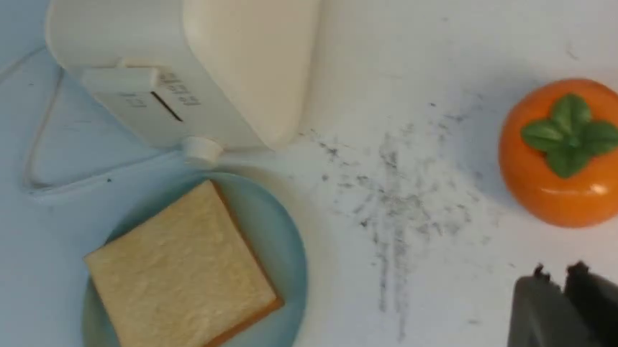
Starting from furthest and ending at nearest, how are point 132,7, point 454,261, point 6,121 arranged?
point 6,121 > point 454,261 > point 132,7

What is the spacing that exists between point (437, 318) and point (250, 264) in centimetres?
13.3

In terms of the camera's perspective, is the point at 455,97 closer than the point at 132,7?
No

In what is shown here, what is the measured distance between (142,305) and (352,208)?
168 mm

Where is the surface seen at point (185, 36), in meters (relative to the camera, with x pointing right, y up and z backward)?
(-0.074, 0.082, -0.387)

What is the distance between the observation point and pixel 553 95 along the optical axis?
392 mm

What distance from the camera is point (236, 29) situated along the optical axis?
0.42m

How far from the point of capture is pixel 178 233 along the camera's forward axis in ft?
1.60

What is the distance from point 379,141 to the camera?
0.49m

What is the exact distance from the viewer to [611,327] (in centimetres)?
9.3

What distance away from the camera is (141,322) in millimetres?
468

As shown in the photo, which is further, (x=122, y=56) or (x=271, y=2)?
(x=271, y=2)

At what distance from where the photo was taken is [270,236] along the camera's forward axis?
48.3 cm

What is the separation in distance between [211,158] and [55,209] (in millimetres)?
193

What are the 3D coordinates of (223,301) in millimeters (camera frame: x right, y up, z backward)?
(-59, -89, -452)

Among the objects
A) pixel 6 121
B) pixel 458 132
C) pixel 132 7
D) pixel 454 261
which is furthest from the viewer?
pixel 6 121

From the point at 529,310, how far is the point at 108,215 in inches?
20.01

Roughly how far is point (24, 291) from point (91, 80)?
9.48 inches

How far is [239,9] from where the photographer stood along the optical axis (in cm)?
41.9

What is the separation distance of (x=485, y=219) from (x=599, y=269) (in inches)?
2.93

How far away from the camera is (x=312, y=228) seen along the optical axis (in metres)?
0.48

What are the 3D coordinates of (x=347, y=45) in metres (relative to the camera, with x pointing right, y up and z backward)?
(0.032, 0.107, -0.546)

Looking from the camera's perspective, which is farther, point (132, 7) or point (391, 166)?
point (391, 166)
